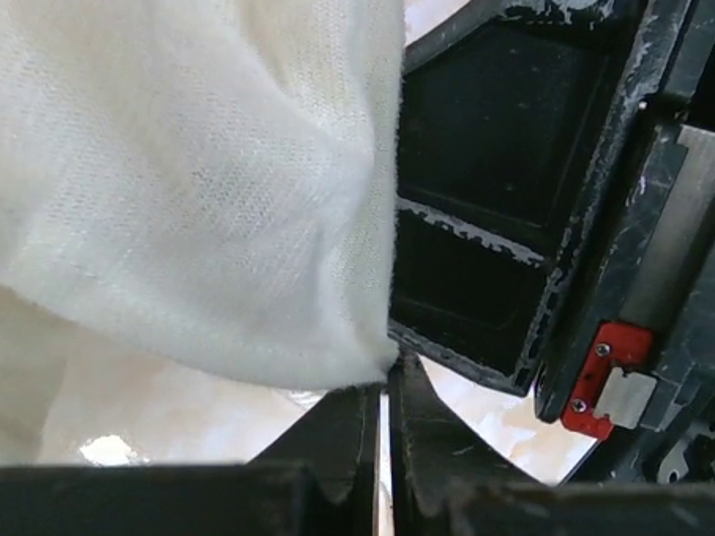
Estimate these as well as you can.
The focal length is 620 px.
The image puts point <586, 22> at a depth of 8.8 cm.
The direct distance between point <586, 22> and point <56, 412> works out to 17.5 cm.
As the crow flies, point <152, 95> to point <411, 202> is 4.7 cm.
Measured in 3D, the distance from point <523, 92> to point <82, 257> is 7.2 cm.
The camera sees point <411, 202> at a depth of 11.1 cm.
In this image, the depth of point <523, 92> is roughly 10.0 cm.
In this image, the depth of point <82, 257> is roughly 8.6 cm.
